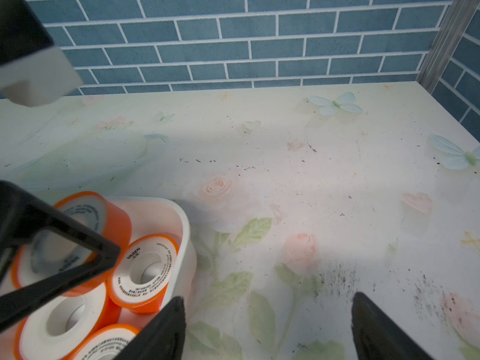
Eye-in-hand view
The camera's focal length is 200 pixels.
Viewing the camera frame through a mirror by mistake, on which side of the gripper would the orange-rimmed spool near column 105, row 344 seem to be, right or left? -> Right.
Suppose a grasp at the current spot misses the white-faced orange spool near column 139, row 279. Seen from the camera, which side of the white-faced orange spool near column 139, row 279 did the empty grasp land on, right or left? -> Right.
